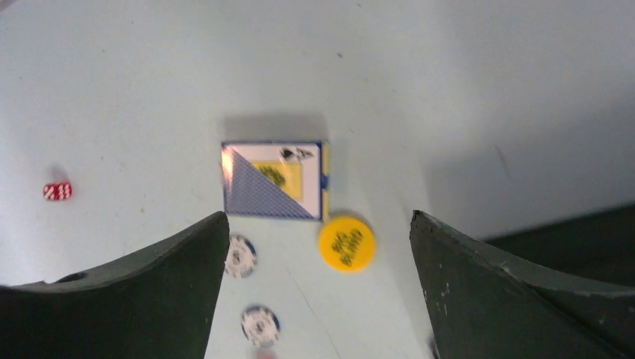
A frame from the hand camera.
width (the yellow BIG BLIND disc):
49 mm
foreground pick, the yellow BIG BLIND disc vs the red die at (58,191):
The yellow BIG BLIND disc
